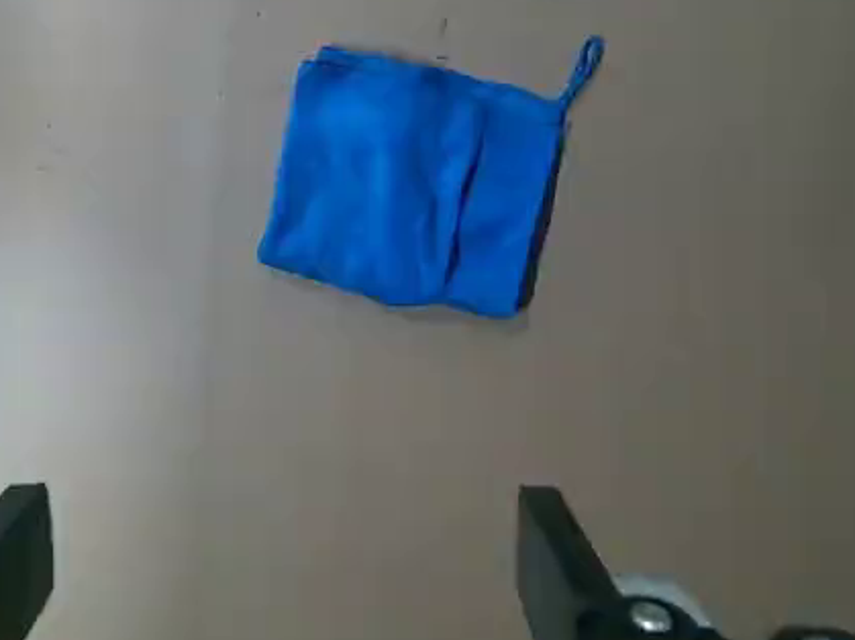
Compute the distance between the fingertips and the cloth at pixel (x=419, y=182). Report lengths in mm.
353
